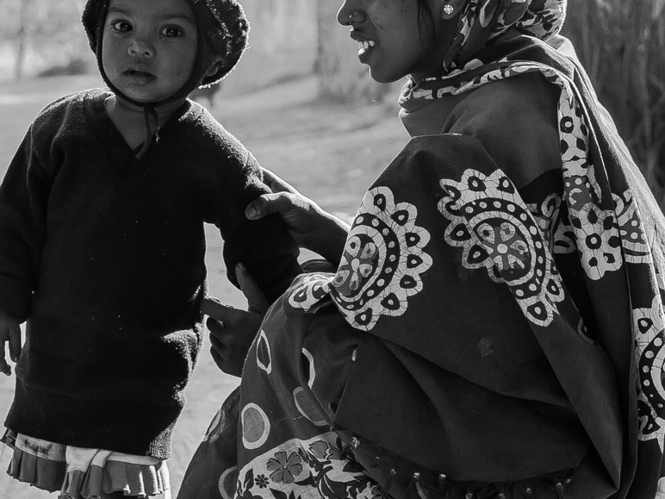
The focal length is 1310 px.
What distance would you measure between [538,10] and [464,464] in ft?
2.77

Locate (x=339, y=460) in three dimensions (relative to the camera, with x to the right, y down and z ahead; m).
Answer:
(0.01, 0.36, 2.22)

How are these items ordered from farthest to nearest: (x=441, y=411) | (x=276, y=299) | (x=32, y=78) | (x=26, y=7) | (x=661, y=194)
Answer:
(x=26, y=7) → (x=32, y=78) → (x=661, y=194) → (x=276, y=299) → (x=441, y=411)

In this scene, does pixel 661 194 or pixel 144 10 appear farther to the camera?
pixel 661 194

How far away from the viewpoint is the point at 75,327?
7.85 feet

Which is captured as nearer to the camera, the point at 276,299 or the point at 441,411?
the point at 441,411

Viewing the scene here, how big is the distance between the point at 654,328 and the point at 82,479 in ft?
3.45

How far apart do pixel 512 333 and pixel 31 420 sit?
0.92 metres

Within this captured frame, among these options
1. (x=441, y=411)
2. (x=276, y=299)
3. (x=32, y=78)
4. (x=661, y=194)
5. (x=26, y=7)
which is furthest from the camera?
(x=26, y=7)

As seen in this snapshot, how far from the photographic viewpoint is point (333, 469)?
222 centimetres

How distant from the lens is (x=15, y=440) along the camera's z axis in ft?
8.06

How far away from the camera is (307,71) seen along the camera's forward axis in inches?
733

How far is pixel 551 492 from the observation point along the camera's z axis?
2166mm

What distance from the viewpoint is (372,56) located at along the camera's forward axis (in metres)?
2.35

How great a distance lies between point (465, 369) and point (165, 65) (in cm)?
77

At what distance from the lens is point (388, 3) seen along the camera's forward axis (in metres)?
2.30

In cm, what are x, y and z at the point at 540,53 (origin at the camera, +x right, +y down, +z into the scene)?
(36, -34, 231)

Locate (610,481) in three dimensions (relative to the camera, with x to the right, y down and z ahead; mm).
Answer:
(454, 380, 2183)

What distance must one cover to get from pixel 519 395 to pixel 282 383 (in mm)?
395

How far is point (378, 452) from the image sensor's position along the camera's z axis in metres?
2.15

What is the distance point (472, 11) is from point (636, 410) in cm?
73

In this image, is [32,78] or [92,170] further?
[32,78]

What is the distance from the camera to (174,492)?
3.55 meters
